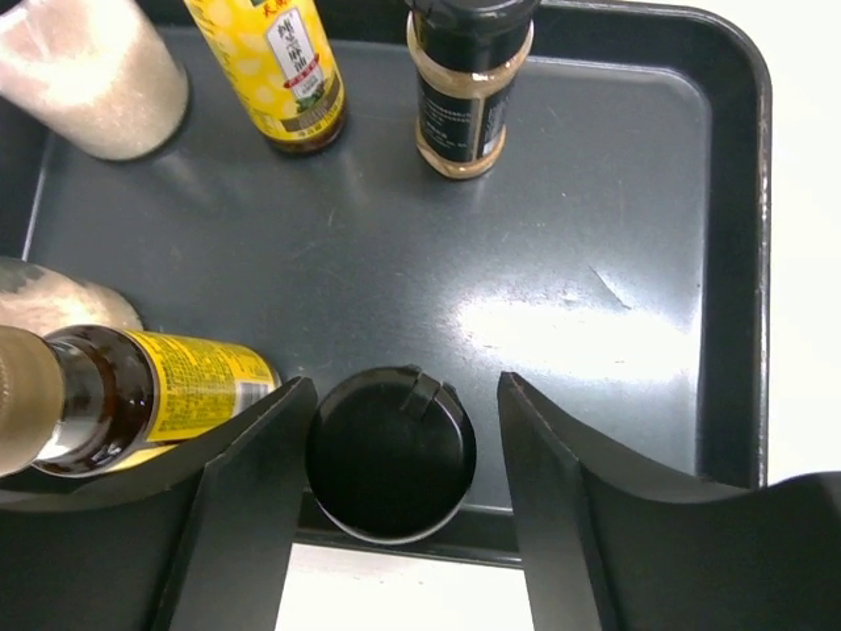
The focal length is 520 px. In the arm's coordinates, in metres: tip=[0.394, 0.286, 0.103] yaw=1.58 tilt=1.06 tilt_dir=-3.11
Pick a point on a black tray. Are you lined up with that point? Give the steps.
Black tray: at (597, 268)
Going straight down, the gripper lands at: (405, 387)
Error right in the image ≈ 0.082 m
Error up in the image ≈ 0.056 m
Image right, in the arm's axes = (cos(yaw), sin(yaw)) = (cos(1.58), sin(1.58)) = (-0.009, 1.000)
Image up, in the arm's axes = (-sin(yaw), cos(yaw)) = (-1.000, -0.009)
Move = error right × image right + error up × image up = 0.082 × (-0.009, 1.000) + 0.056 × (-1.000, -0.009) = (-0.057, 0.081) m
Goal = tip + move = (0.394, 0.286) + (-0.057, 0.081) = (0.337, 0.367) m
Distance to move = √((-0.057)² + 0.081²) = 0.099 m
Lined up (within 0.02 m)? 0.099 ≥ 0.02, so no
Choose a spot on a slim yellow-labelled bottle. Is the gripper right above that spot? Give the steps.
Slim yellow-labelled bottle: at (270, 45)
Going straight down, the gripper lands at: (405, 387)
Error right in the image ≈ -0.044 m
Error up in the image ≈ 0.111 m
Image right, in the arm's axes = (cos(yaw), sin(yaw)) = (cos(1.58), sin(1.58)) = (-0.009, 1.000)
Image up, in the arm's axes = (-sin(yaw), cos(yaw)) = (-1.000, -0.009)
Move = error right × image right + error up × image up = -0.044 × (-0.009, 1.000) + 0.111 × (-1.000, -0.009) = (-0.111, -0.045) m
Goal = tip + move = (0.394, 0.286) + (-0.111, -0.045) = (0.283, 0.241) m
Distance to move = √((-0.111)² + (-0.045)²) = 0.120 m
Lined up (within 0.02 m)? 0.120 ≥ 0.02, so no
